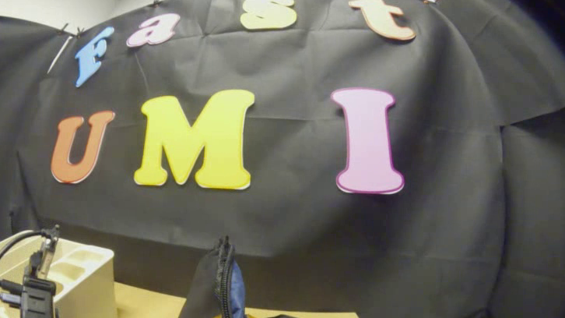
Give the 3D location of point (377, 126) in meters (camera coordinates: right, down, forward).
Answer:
(0.224, -0.097, 0.578)

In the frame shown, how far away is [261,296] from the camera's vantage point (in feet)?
1.85

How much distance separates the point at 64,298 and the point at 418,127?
32.84 inches

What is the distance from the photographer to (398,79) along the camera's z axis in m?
0.62

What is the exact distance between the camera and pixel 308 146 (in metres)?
0.61

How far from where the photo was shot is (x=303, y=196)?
1.908ft

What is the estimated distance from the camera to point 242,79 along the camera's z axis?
27.56 inches

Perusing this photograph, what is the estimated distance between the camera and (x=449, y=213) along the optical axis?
0.53m

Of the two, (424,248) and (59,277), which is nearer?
(59,277)

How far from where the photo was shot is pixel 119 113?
0.73 m

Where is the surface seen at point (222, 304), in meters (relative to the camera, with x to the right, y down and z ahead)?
(-0.031, 0.089, 0.115)

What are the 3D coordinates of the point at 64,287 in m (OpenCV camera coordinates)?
(-0.363, 0.221, 0.259)

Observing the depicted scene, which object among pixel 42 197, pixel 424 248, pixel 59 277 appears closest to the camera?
pixel 59 277

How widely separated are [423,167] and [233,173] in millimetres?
472

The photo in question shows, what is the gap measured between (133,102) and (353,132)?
26.37 inches

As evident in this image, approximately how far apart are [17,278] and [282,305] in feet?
2.12

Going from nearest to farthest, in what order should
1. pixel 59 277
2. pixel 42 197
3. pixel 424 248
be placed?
pixel 59 277 → pixel 424 248 → pixel 42 197

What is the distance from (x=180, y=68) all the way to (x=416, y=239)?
85.9cm

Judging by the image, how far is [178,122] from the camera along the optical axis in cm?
68.2

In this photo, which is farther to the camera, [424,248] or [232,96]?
[232,96]

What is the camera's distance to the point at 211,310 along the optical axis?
11.7 centimetres

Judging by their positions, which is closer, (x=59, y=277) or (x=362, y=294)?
(x=59, y=277)

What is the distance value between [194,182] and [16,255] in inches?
18.88
